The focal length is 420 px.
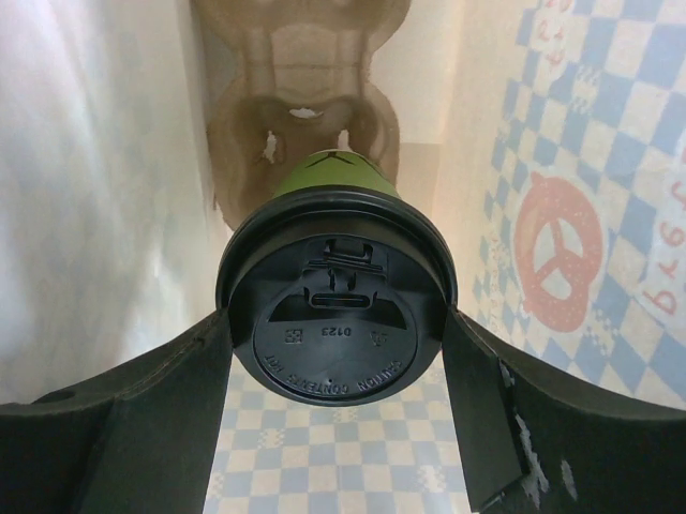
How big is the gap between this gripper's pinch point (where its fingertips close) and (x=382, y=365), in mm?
25

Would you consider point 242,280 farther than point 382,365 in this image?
No

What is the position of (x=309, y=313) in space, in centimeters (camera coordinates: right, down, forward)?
(-1.2, 1.7, 14.2)

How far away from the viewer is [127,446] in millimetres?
71

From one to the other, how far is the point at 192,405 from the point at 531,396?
0.248ft

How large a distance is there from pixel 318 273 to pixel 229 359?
40 mm

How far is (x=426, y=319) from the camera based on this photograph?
5.67 inches

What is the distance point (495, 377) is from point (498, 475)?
2.2cm

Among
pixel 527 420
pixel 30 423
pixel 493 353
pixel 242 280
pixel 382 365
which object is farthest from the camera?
pixel 382 365

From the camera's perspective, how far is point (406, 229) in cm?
14.1

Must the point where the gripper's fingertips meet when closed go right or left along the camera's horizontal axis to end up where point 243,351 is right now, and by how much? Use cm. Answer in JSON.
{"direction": "left", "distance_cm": 3.3}

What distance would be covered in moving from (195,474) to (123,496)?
0.034m

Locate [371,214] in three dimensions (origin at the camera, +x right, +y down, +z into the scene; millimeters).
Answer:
(9, -15, 138)

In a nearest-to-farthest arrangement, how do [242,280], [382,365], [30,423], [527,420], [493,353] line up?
[30,423]
[527,420]
[493,353]
[242,280]
[382,365]

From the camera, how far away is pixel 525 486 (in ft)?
0.258

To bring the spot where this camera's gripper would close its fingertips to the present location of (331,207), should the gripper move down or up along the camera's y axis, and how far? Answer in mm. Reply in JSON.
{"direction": "up", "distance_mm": 37}

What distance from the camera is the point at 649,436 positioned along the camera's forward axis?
4.7cm

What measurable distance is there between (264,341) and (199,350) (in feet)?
0.134

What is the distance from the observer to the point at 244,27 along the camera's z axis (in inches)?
7.62

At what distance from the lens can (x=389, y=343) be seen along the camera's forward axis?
0.488 ft

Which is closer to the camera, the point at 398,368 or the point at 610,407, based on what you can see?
the point at 610,407

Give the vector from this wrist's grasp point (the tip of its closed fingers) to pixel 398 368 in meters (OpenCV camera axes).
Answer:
(0.021, 0.020, 0.005)

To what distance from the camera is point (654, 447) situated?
0.048m

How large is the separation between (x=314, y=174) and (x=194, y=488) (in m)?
0.120

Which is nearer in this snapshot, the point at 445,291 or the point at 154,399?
the point at 154,399

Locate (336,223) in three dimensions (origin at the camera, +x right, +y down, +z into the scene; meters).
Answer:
(-0.002, -0.012, 0.132)

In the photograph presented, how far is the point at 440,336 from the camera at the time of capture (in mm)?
147
